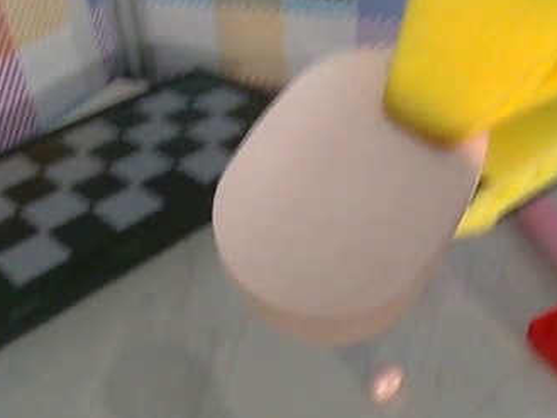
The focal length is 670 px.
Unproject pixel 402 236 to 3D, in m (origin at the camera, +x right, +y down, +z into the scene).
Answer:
(0.021, 0.004, 0.111)

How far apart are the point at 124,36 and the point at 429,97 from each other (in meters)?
0.762

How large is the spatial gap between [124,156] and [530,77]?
481 mm

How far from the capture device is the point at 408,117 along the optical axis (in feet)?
0.390

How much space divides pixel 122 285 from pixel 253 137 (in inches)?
15.28

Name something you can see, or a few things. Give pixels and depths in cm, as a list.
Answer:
- pale pink pebble-shaped charging case (339, 197): 11.5 cm

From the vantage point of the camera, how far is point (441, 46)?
0.113 metres

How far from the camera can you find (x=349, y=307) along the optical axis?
107mm

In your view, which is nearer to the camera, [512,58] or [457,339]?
[512,58]

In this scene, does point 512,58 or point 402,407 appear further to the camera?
point 402,407

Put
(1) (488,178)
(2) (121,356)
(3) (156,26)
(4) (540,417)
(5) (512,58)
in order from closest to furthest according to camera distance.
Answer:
(5) (512,58), (1) (488,178), (4) (540,417), (2) (121,356), (3) (156,26)

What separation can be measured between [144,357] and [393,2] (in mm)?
450

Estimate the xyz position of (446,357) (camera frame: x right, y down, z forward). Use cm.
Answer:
(10.3, 9.1, 41.3)

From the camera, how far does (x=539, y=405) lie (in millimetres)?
381

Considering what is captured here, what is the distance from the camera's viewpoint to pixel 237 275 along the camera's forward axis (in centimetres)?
11.1

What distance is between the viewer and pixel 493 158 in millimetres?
148

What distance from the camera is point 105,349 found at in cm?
43.8

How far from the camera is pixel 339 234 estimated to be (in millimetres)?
112
